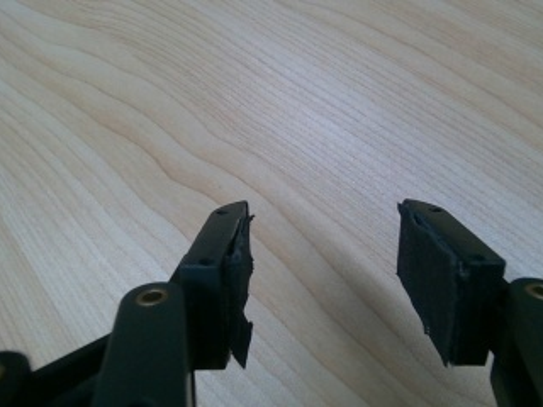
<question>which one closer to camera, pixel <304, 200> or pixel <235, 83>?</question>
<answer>pixel <304, 200></answer>
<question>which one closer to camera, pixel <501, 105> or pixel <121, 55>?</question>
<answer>pixel <501, 105></answer>
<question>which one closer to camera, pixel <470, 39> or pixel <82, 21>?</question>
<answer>pixel <470, 39></answer>
